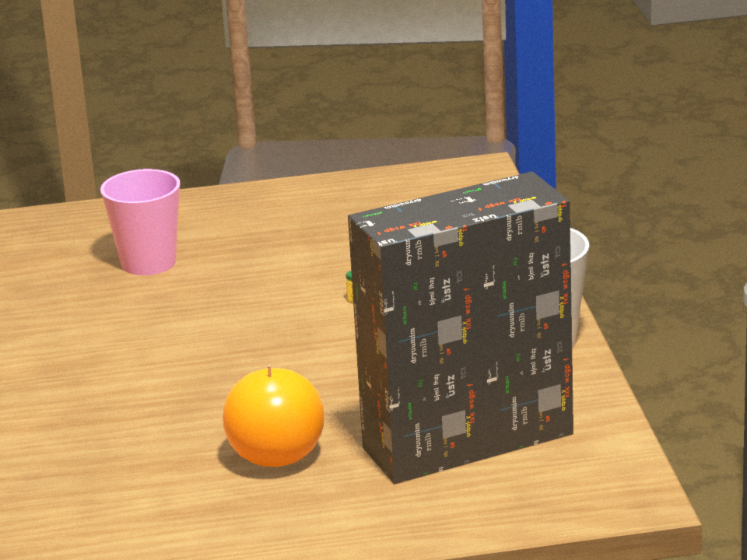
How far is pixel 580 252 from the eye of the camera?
205.0cm

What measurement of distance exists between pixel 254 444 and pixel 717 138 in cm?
289.6

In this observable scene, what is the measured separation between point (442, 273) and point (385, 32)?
1.711 meters

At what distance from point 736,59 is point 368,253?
3.307 meters

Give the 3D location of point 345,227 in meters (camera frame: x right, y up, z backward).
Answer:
(-0.028, 0.052, -2.307)

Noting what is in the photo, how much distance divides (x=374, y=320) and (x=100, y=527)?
10.71 inches

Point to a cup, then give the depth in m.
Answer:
(143,218), 2.200 m

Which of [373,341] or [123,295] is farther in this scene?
[123,295]

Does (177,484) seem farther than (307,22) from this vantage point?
No

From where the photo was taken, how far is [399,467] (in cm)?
187.6

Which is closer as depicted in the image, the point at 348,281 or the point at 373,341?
the point at 373,341

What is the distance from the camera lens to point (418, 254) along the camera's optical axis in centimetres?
180.0

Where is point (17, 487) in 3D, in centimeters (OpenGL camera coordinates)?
(-29.0, -16.9, -190.9)

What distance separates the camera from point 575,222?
4335 mm

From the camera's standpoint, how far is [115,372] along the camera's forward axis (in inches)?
81.54

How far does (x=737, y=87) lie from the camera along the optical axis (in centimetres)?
485.8

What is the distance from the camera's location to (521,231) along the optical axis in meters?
1.831

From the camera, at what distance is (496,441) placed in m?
1.906
